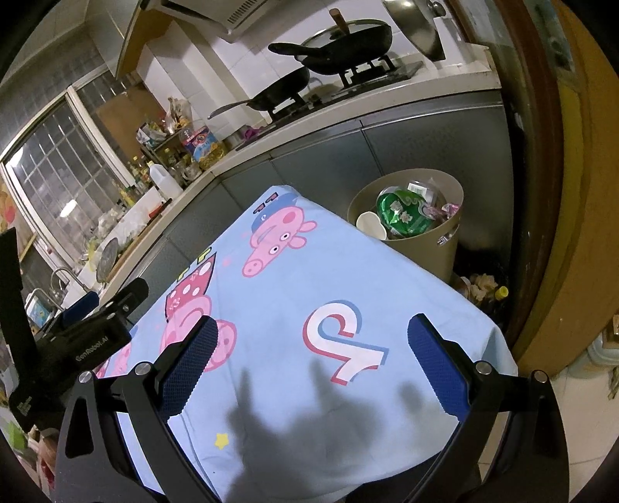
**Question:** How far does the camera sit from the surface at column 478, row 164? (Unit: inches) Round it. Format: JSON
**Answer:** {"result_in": 17}

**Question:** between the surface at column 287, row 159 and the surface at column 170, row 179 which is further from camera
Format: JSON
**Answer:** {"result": "surface at column 170, row 179"}

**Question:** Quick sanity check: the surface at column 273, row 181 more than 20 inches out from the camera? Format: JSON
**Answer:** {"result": true}

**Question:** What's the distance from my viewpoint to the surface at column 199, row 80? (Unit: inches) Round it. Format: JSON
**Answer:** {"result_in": 41}

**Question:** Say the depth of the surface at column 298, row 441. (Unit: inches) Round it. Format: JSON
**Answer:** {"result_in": 8}

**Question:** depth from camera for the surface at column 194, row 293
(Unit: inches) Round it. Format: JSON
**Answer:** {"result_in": 19}

